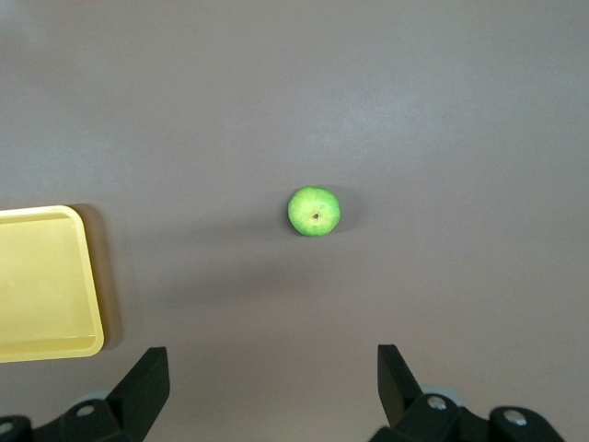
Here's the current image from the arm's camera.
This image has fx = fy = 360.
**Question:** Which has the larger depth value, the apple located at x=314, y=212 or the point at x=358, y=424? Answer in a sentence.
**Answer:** In terms of distance to the camera, between the apple located at x=314, y=212 and the point at x=358, y=424 the larger belongs to the point at x=358, y=424.

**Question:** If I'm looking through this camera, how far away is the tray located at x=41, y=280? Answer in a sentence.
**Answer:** From where the picture was taken, the tray located at x=41, y=280 is about 61.7 cm away.

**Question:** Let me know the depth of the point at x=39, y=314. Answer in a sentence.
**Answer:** The point at x=39, y=314 lies at roughly 62.8 cm from the camera.

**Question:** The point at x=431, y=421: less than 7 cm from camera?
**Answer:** no

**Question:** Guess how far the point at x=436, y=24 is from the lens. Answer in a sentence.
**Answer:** From the viewpoint of this photo, the point at x=436, y=24 is 52.2 cm away.

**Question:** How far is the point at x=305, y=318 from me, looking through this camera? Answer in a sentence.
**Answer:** From the lens, the point at x=305, y=318 is about 60.8 cm away.

